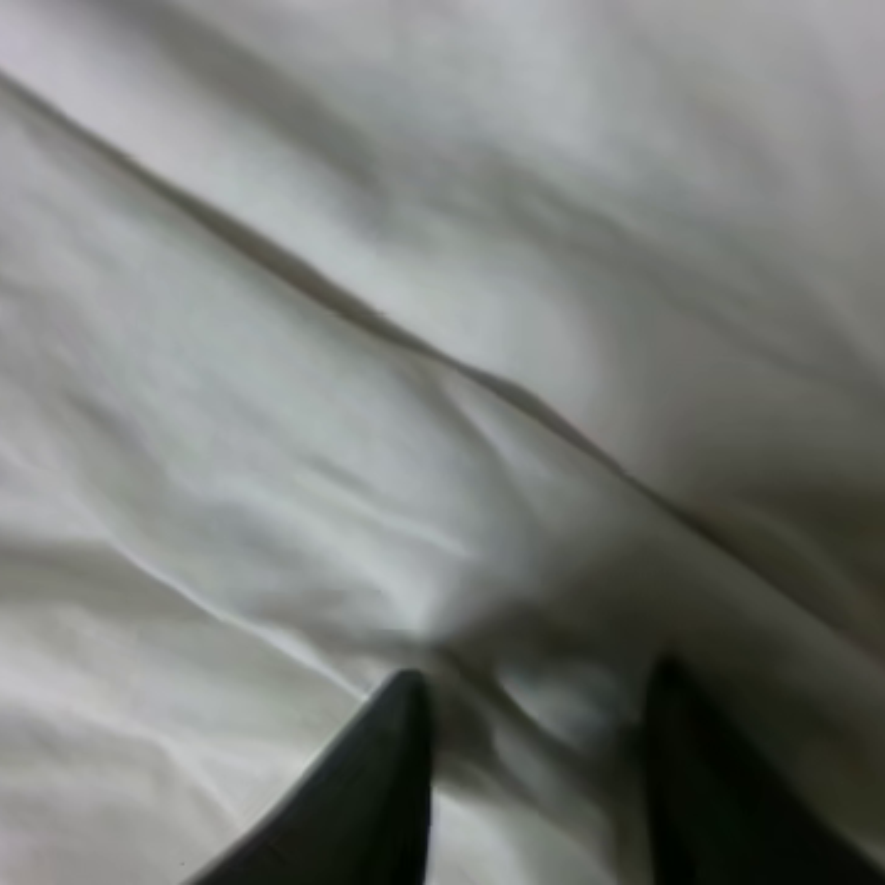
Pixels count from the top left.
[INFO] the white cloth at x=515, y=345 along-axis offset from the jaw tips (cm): 1.8
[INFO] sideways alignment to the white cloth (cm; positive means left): 0.2
